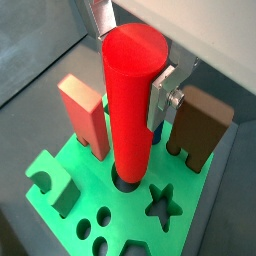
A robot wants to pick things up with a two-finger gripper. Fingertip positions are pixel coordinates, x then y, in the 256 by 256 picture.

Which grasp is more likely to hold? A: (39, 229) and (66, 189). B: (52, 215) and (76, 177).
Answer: B

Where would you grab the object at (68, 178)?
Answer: [[30, 198], [84, 188]]

